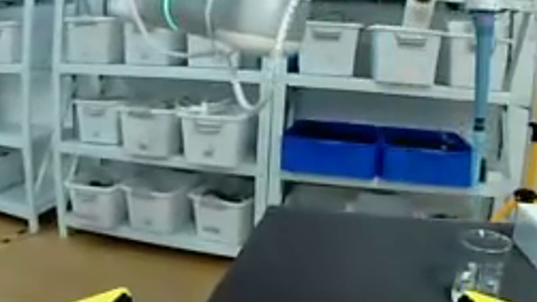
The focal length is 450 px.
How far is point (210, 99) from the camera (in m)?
2.374
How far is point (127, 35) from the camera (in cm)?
208.8
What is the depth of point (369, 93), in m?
2.442
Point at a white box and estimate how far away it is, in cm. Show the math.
Position in the image: (405, 54)
Endpoints: (370, 53), (436, 59)
Size in pixels = √((436 - 370)² + (59 - 53)²) = 66 px
Physical size ≈ 27.6 cm
Distance = focal length · physical size / size in pixels = 450 · 27.6 / 66 = 188.2 cm
